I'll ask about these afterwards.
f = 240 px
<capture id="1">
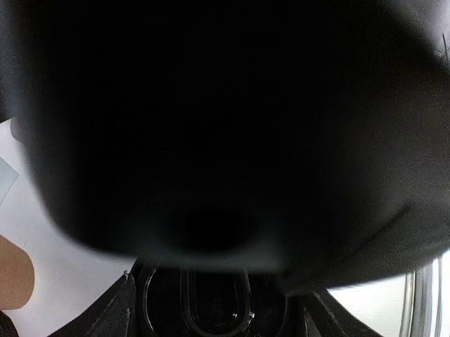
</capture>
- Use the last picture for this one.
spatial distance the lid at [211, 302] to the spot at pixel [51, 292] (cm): 18.5
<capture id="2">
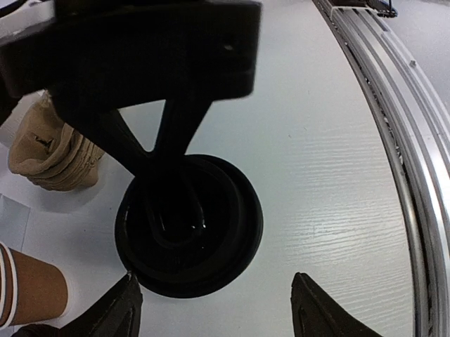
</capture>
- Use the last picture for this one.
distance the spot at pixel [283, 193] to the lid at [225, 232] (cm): 12.7
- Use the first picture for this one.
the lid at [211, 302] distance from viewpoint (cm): 9.2
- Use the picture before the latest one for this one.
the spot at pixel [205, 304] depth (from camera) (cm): 9.1
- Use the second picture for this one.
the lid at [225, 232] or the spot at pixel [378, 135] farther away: spot at pixel [378, 135]
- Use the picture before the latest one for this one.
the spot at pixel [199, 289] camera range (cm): 9.5
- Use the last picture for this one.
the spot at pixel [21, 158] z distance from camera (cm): 20.4
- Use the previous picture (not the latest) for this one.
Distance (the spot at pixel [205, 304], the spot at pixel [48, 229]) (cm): 20.4
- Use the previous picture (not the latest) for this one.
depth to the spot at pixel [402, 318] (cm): 15.7
